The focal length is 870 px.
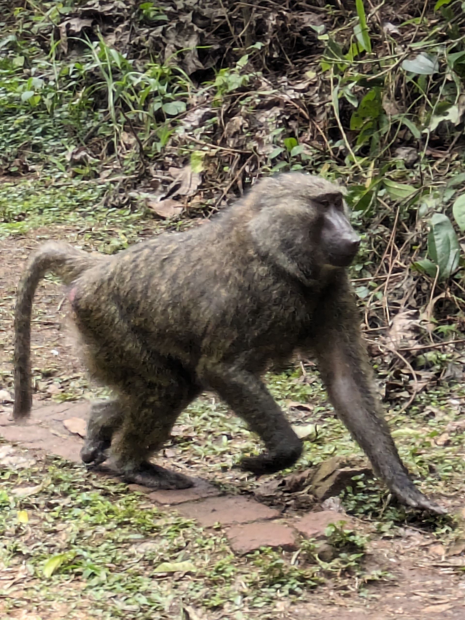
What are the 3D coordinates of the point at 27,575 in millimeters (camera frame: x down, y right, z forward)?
(873, -674, 2854)

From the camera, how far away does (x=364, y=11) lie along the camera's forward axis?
21.9ft

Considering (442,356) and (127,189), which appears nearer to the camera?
(442,356)

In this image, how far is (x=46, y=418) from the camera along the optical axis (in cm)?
448

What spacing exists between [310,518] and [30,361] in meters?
1.62

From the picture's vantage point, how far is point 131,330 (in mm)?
3688

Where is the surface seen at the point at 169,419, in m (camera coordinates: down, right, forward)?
(0.47, -0.27, 3.74)

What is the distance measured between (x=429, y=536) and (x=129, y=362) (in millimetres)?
1405

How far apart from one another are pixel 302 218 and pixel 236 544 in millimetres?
1301

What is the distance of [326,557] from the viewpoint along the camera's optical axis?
3.02 m

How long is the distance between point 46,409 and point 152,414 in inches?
44.3

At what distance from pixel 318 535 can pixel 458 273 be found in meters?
2.54

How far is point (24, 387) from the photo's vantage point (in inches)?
155

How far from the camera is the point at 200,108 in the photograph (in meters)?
7.59

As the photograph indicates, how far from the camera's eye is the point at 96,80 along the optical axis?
8.45m

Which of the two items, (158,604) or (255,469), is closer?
(158,604)

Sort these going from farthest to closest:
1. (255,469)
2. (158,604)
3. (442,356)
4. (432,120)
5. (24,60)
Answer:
(24,60), (432,120), (442,356), (255,469), (158,604)

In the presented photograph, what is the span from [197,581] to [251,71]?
222 inches

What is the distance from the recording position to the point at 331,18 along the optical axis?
7789 millimetres

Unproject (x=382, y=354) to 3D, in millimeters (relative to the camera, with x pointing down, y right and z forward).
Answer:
(260, 878, 5090)

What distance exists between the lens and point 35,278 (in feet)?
13.1

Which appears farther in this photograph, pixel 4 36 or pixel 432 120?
pixel 4 36

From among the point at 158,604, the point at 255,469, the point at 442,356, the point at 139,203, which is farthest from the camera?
the point at 139,203
